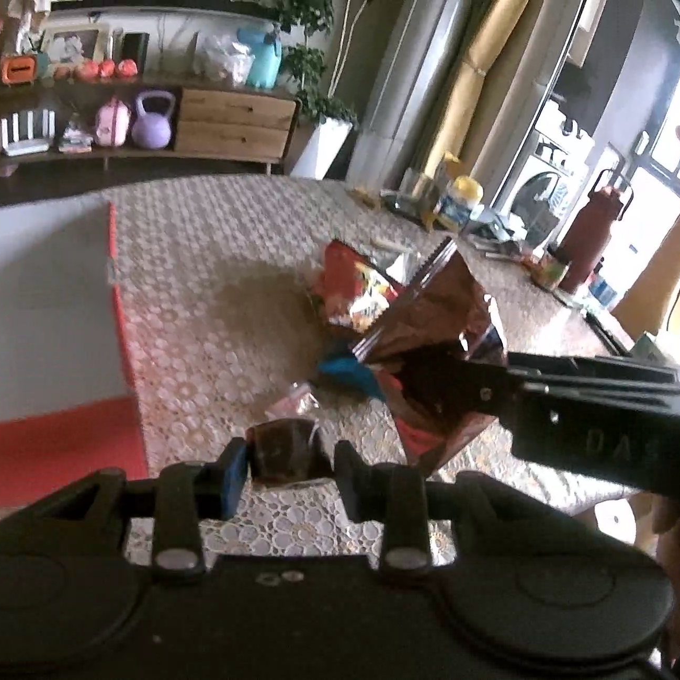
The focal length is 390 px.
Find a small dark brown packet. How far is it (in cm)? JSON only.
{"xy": [286, 449], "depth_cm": 13.2}
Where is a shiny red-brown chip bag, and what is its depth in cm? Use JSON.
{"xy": [433, 309], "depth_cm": 15.5}
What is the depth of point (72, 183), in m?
1.394
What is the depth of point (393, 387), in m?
0.157
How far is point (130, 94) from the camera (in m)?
1.265
